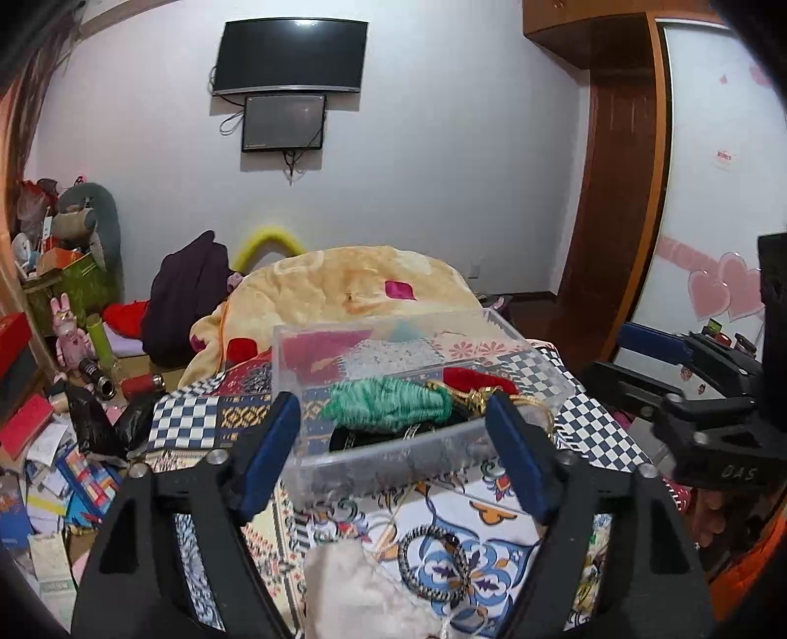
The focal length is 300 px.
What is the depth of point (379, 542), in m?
0.181
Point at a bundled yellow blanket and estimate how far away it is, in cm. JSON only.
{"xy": [348, 282], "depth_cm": 80.8}
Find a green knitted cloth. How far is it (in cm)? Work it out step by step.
Pixel: (373, 404)
Endpoints: (328, 402), (451, 408)
Size in pixels = √((451 - 328)² + (408 - 402)²) = 123 px
Real size ≈ 9.7 cm
Distance from the camera = focal length × real size / size in pixels = 300 × 9.7 / 123 = 23.7 cm
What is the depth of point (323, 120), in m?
1.183
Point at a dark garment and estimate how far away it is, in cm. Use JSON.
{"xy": [190, 285], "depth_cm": 68.7}
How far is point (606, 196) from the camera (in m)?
1.661
